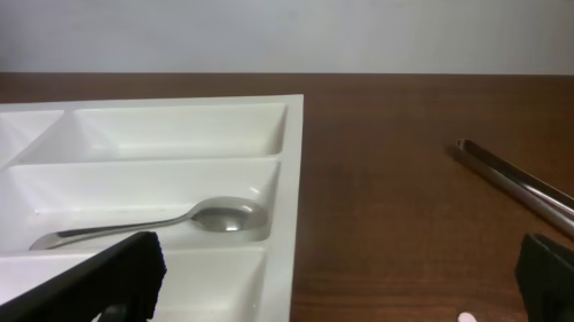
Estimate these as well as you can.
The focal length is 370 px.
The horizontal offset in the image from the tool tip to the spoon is 4.1 inches to the left.
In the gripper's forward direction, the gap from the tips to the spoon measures 7.5 inches.
